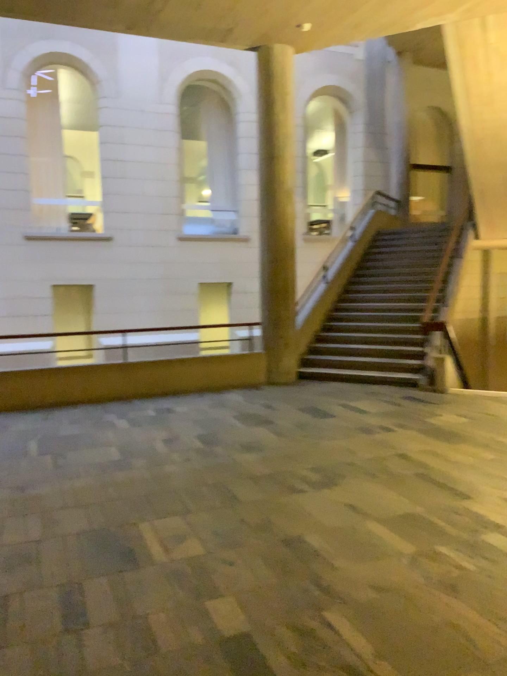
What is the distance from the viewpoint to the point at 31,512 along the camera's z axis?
3797 millimetres

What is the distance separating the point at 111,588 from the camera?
284 centimetres

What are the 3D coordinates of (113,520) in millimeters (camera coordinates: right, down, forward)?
(-898, 1227, 3658)

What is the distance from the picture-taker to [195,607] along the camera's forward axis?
2670 mm

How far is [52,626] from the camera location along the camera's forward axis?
2551mm

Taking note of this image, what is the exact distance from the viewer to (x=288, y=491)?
4121 mm

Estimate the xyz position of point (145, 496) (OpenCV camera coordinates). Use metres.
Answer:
(-0.77, 1.19, 4.05)

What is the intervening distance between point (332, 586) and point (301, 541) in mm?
515

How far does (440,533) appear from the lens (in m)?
3.42

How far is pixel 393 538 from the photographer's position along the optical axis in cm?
335

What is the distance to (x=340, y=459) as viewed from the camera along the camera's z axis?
4754 mm

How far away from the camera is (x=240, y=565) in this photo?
306cm

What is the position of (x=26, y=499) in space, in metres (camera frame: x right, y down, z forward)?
(-1.61, 1.20, 4.03)

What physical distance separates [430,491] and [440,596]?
1388mm
